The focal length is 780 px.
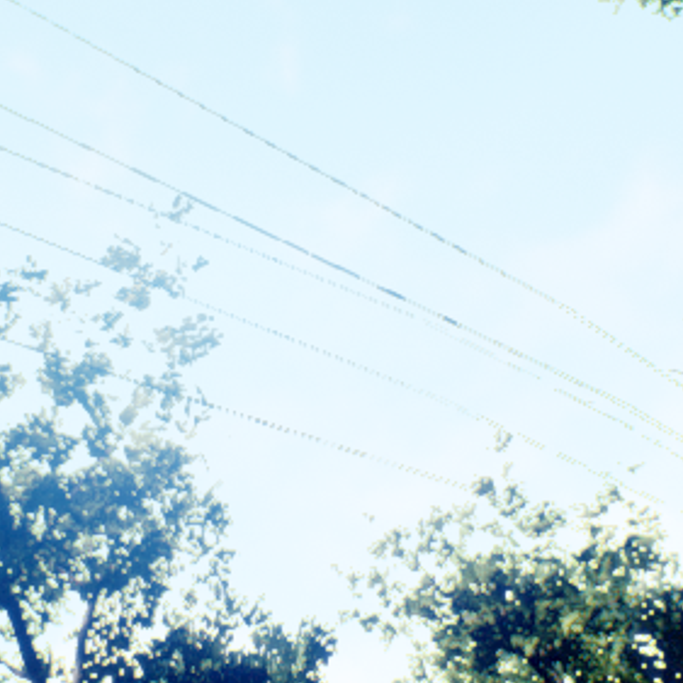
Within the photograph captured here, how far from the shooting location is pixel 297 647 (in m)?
60.2

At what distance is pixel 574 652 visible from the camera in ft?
144

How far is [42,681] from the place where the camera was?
2159cm

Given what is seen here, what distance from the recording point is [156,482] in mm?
18669

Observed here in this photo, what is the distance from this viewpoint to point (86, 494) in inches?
803

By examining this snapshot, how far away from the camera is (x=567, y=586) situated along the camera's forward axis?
4561 centimetres

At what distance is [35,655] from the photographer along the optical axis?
21.9 m
